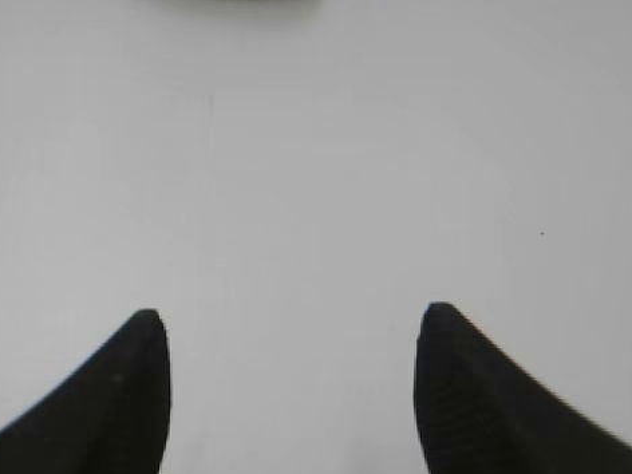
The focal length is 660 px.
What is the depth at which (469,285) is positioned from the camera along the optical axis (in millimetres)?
373

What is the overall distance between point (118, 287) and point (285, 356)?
0.097 meters

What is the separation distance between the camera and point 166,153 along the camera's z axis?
0.396 m

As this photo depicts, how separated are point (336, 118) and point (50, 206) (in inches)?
7.18

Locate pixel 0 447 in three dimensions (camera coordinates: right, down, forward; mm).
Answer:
(-36, 24, 76)

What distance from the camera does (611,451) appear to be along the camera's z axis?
0.249 feet

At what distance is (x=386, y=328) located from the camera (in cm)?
35.4

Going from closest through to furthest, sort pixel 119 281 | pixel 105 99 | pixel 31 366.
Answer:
pixel 31 366 → pixel 119 281 → pixel 105 99

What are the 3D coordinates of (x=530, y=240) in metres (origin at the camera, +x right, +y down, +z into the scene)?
(0.127, 0.002, 0.392)

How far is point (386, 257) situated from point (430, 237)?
0.031 metres

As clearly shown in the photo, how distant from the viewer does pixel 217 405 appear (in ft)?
1.067

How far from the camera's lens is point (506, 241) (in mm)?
390

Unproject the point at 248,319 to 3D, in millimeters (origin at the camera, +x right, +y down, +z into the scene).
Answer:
(-36, 44, 348)

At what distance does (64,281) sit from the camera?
0.349 meters

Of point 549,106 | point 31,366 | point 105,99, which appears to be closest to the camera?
point 31,366

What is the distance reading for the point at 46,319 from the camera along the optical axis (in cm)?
33.8

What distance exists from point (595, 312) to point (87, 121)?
31.8 centimetres

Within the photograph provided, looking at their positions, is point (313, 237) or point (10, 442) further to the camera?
point (313, 237)

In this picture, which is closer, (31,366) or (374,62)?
(31,366)

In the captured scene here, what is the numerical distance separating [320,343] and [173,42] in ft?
0.768

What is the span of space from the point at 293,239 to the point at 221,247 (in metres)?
0.041

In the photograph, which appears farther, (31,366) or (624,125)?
(624,125)

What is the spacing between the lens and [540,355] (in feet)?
1.167
